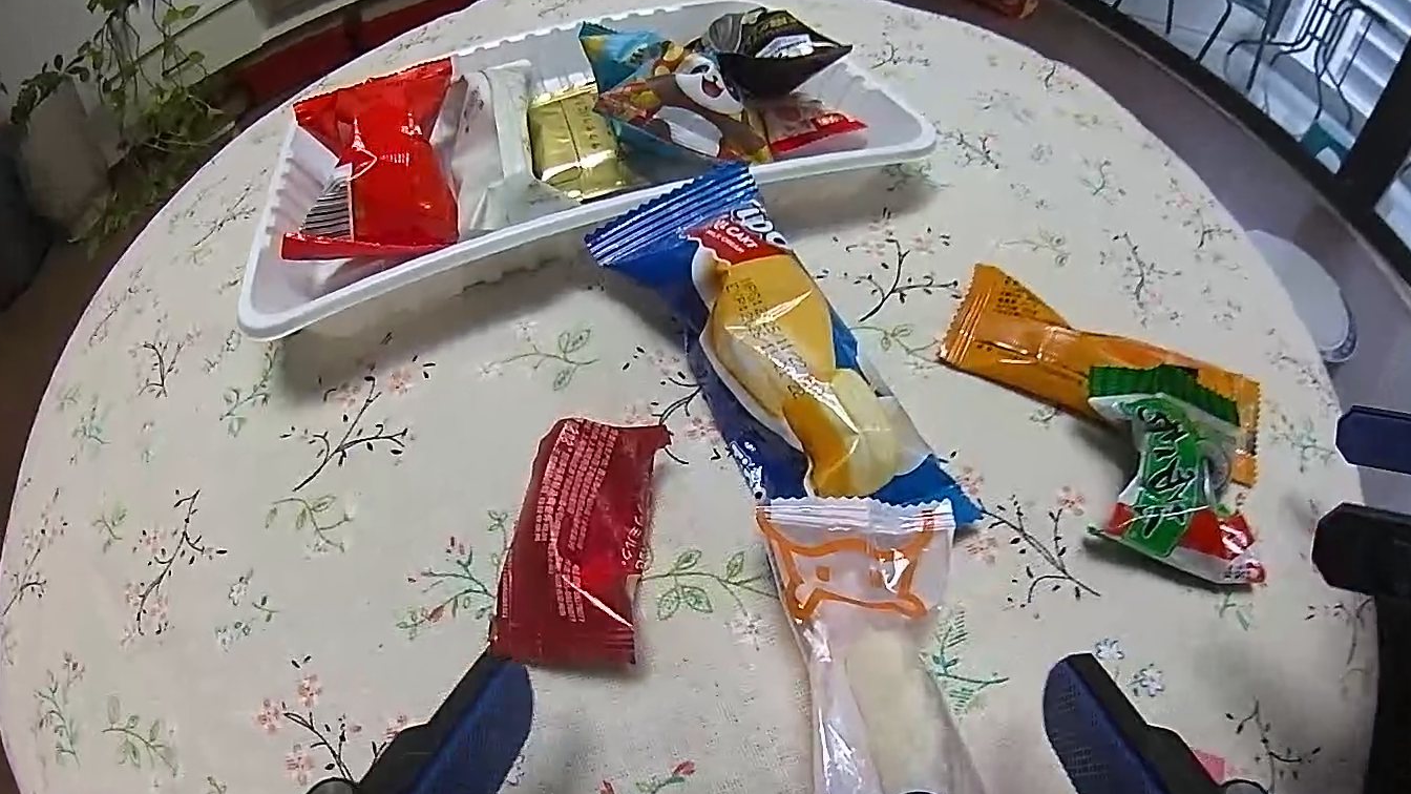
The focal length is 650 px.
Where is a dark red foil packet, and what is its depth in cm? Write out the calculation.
Pixel: (581, 540)
Edges: (514, 532), (645, 552)
Size in pixels = sqrt((645 - 514)^2 + (552 - 532)^2) = 133 px
Physical size ≈ 3.4 cm
Depth = focal length * physical size / size in pixels = 650 * 3.4 / 133 = 16.6 cm
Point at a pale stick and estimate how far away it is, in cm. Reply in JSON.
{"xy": [890, 730], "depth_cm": 14.5}
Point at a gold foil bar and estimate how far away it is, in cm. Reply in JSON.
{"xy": [568, 142], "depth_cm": 22.9}
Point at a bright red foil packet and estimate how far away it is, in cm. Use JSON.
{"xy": [386, 173], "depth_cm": 19.1}
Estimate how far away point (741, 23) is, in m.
0.255
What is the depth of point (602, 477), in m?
0.162
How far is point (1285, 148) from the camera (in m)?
1.435
